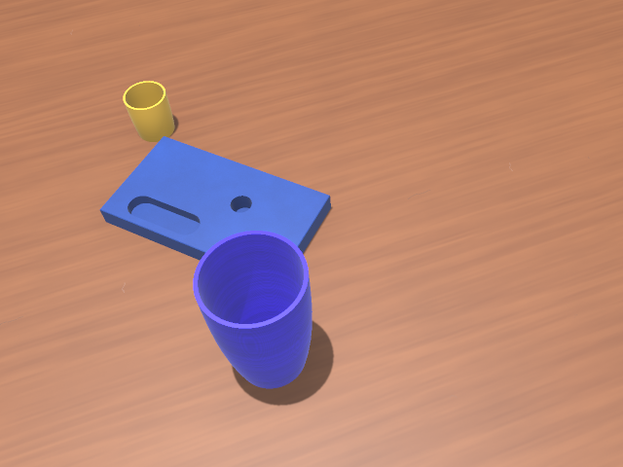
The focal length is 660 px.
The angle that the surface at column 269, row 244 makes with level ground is 90°.
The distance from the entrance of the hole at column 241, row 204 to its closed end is 0.6in.
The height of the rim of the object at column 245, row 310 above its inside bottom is 3.6in.
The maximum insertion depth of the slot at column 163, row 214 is 0.3in.
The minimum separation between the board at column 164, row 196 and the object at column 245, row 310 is 0.9in.
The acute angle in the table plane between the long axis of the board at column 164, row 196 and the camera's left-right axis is 27°.
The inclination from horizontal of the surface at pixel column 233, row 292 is 86°.
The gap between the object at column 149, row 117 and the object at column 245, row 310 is 7.4in.
